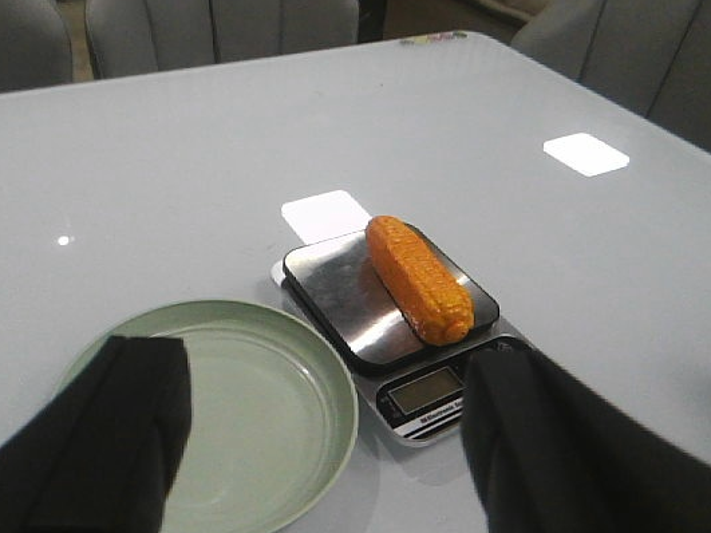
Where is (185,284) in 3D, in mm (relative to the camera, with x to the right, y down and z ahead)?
(-144, 15, 552)

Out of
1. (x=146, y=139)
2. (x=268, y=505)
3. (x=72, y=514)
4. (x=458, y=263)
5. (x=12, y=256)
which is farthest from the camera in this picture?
(x=146, y=139)

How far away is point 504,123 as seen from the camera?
864 mm

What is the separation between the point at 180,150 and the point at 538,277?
40.3 centimetres

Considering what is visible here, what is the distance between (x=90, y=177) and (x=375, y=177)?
0.983 feet

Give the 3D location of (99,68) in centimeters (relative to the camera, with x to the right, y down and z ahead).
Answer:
(-40.1, -31.0, 100.9)

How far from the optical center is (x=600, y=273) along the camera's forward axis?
2.084 feet

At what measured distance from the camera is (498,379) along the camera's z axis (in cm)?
10.3

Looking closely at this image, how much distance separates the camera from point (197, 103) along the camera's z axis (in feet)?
2.653

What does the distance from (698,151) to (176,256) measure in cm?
67.6

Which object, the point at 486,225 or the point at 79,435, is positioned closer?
the point at 79,435

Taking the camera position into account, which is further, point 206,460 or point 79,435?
point 206,460

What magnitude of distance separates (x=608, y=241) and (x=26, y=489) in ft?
2.205

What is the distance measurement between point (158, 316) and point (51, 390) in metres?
0.086

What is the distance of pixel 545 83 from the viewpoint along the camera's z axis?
0.983 metres

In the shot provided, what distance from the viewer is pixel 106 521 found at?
0.241 feet

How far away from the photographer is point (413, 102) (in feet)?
2.897

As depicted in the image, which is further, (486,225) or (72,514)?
(486,225)

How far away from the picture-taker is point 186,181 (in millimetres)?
674

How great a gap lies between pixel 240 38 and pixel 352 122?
1.627 feet

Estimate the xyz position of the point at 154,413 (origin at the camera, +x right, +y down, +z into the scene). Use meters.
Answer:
(-0.028, 0.020, 0.091)

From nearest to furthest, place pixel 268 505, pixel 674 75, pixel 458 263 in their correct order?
1. pixel 268 505
2. pixel 458 263
3. pixel 674 75

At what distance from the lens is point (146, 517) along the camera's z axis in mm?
87
